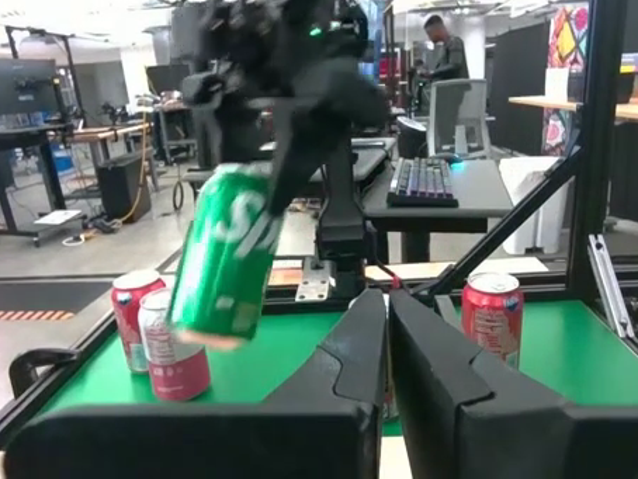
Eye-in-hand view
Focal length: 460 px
For someone standing across from the camera and looking straight back at it, is the red can at (491,295) to the left or right of the green can at (235,231)?
Answer:
Left
If the camera's view of one object were obstructed by the other after lining them up, which would be doing the obstructing, the green can at (235,231) or the red can at (491,295)?
Answer:
The green can
In a Ken Burns effect going from the green can at (235,231) to the red can at (491,295), does the view drift left or right?
Answer:
Right
